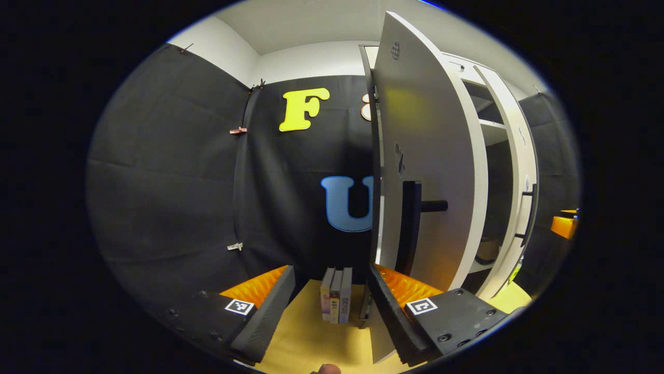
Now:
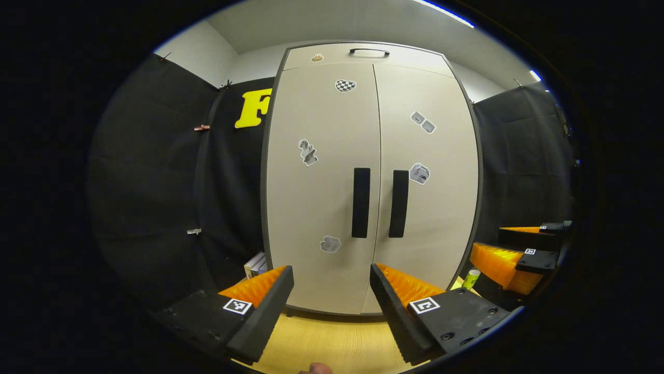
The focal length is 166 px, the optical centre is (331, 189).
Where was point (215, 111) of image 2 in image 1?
[251, 112]
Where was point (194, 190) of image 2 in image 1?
[233, 201]
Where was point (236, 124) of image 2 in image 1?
[281, 127]
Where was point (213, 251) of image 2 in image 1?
[256, 266]
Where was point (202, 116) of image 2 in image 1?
[236, 118]
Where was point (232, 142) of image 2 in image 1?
[276, 147]
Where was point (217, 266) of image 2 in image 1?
hidden
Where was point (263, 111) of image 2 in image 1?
[312, 113]
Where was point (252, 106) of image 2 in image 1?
[297, 108]
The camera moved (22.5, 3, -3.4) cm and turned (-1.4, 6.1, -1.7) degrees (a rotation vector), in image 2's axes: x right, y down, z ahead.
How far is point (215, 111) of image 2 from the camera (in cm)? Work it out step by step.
In image 1: (251, 112)
Lens distortion: too large to triangulate
Estimated depth: about 79.6 cm
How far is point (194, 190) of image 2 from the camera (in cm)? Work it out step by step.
In image 1: (233, 201)
Lens distortion: too large to triangulate
Estimated depth: about 76.1 cm
